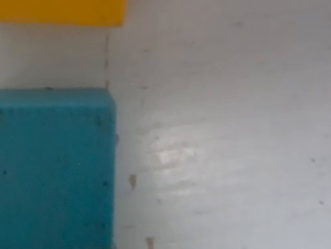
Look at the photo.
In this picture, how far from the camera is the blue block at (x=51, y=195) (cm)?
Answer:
7.3 cm.
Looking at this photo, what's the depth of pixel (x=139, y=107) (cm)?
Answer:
8.8 cm.
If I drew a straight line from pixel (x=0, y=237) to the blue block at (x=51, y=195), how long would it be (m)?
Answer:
0.015 m.
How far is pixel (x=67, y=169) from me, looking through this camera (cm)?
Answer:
7.3 cm.
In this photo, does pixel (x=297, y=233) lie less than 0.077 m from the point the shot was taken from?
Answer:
No.
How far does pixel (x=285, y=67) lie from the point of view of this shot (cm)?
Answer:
9.4 cm.
